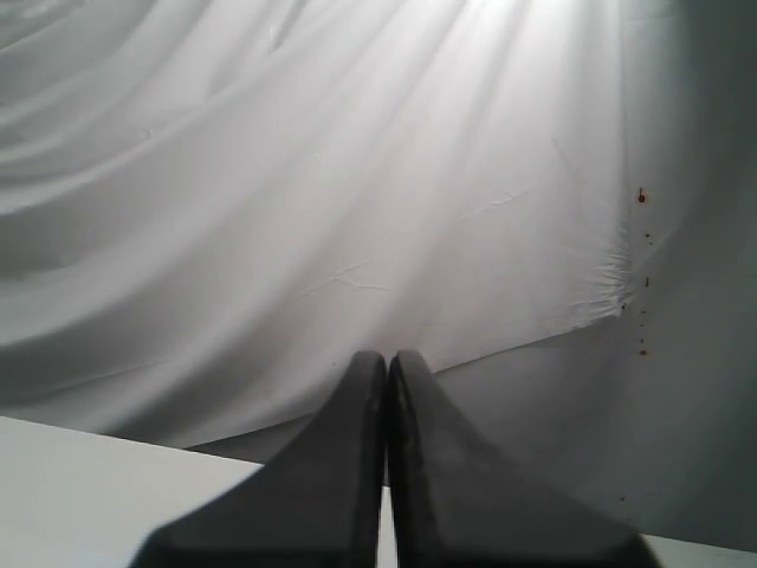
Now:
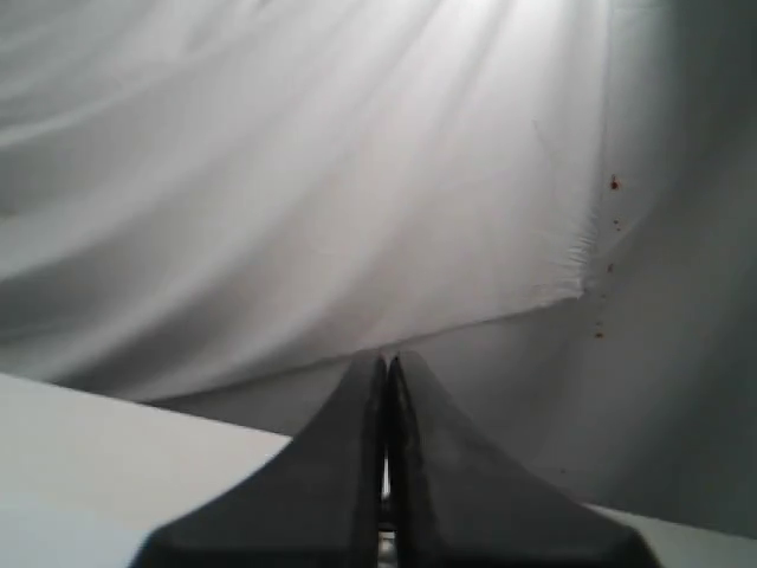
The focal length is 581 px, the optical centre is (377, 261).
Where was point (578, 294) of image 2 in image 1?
[617, 311]
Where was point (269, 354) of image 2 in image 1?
[309, 391]
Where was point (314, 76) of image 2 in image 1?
[332, 117]
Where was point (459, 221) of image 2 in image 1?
[487, 246]
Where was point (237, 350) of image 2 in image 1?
[278, 390]
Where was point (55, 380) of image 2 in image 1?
[106, 430]
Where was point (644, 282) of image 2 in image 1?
[682, 293]
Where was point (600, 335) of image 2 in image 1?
[644, 352]
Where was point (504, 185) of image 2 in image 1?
[529, 206]
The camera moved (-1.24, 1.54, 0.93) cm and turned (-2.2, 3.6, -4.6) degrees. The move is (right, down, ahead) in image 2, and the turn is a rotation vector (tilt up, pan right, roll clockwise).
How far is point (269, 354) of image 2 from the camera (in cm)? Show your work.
In image 1: (309, 391)
Lens distortion: small
Without the rotation = (309, 391) rotated by (2.2, -3.6, 4.6) degrees = (263, 362)
Parallax in y = 362 - 354 = 8 px, too small to triangulate
Estimated depth ~ 107.3 cm
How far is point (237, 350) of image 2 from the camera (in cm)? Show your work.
In image 1: (278, 390)
Lens distortion: small
Without the rotation = (278, 390) rotated by (2.2, -3.6, 4.6) degrees = (232, 359)
Parallax in y = 359 - 350 = 9 px, too small to triangulate
Estimated depth ~ 108.8 cm
